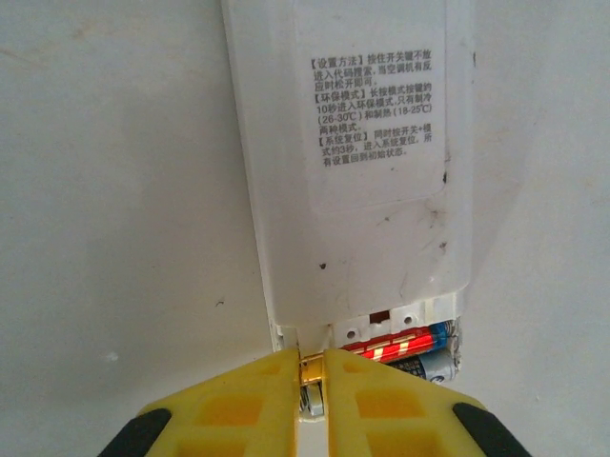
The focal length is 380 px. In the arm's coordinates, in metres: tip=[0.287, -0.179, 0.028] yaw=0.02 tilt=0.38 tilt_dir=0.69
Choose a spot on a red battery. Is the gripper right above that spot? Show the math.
Red battery: pixel (396, 343)
Spot straight below the gripper: (311, 367)
Error right in the picture ≈ 0.023 m
Error up in the picture ≈ 0.004 m
Picture right, in the arm's axes = (cos(yaw), sin(yaw)) = (cos(0.02), sin(0.02)) = (1.000, 0.020)
Picture up, in the arm's axes = (-sin(yaw), cos(yaw)) = (-0.020, 1.000)
Move = error right × picture right + error up × picture up = 0.023 × (1.000, 0.020) + 0.004 × (-0.020, 1.000) = (0.023, 0.004) m
Target = tip + move = (0.287, -0.179) + (0.023, 0.004) = (0.310, -0.175) m
Distance to move = √(0.023² + 0.004²) = 0.023 m
Lined up (within 0.02 m)? 0.023 ≥ 0.02, so no
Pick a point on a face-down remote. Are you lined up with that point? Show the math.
Face-down remote: pixel (362, 191)
Spot straight below the gripper: (311, 367)
Error right in the picture ≈ 0.010 m
Error up in the picture ≈ 0.044 m
Picture right, in the arm's axes = (cos(yaw), sin(yaw)) = (cos(0.02), sin(0.02)) = (1.000, 0.020)
Picture up, in the arm's axes = (-sin(yaw), cos(yaw)) = (-0.020, 1.000)
Move = error right × picture right + error up × picture up = 0.010 × (1.000, 0.020) + 0.044 × (-0.020, 1.000) = (0.009, 0.044) m
Target = tip + move = (0.287, -0.179) + (0.009, 0.044) = (0.296, -0.135) m
Distance to move = √(0.009² + 0.044²) = 0.045 m
Lined up (within 0.02 m)? 0.045 ≥ 0.02, so no
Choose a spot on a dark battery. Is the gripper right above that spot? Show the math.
Dark battery: pixel (429, 364)
Spot straight below the gripper: (311, 367)
Error right in the picture ≈ 0.033 m
Error up in the picture ≈ -0.005 m
Picture right, in the arm's axes = (cos(yaw), sin(yaw)) = (cos(0.02), sin(0.02)) = (1.000, 0.020)
Picture up, in the arm's axes = (-sin(yaw), cos(yaw)) = (-0.020, 1.000)
Move = error right × picture right + error up × picture up = 0.033 × (1.000, 0.020) + (-0.005) × (-0.020, 1.000) = (0.033, -0.004) m
Target = tip + move = (0.287, -0.179) + (0.033, -0.004) = (0.320, -0.183) m
Distance to move = √(0.033² + (-0.004)²) = 0.033 m
Lined up (within 0.02 m)? 0.033 ≥ 0.02, so no
